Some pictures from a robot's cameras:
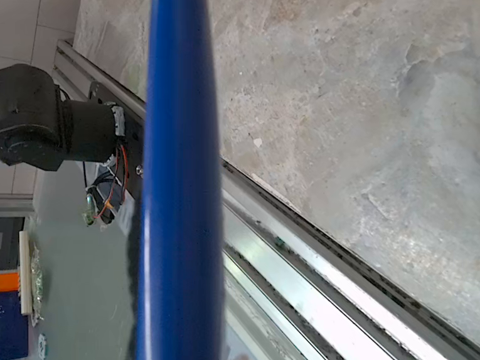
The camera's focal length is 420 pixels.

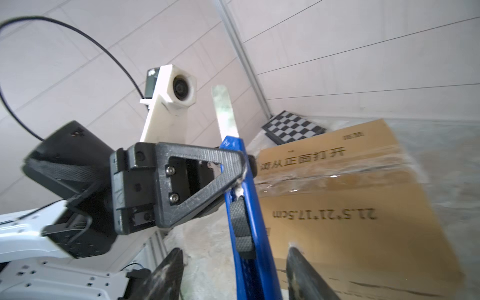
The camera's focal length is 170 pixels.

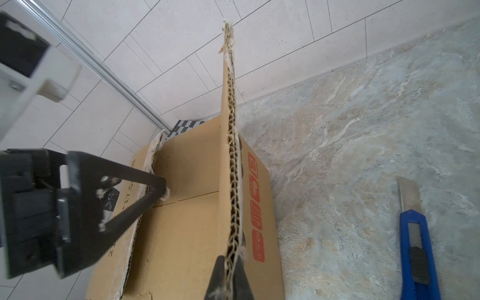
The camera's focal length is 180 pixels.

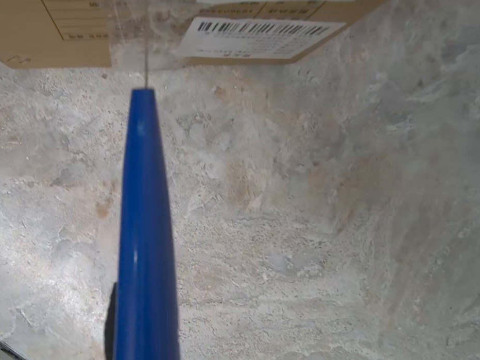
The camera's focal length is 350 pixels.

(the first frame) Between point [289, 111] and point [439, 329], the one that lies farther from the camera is point [289, 111].
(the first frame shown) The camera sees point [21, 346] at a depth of 0.701 m.
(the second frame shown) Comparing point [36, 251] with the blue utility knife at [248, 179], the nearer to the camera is the blue utility knife at [248, 179].
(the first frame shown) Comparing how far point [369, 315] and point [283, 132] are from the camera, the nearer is point [369, 315].
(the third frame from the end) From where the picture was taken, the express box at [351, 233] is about 0.189 m away.
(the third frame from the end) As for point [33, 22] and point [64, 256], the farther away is point [33, 22].
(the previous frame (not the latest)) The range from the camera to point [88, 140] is 0.569 m.
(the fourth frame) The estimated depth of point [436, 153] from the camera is 0.335 m.
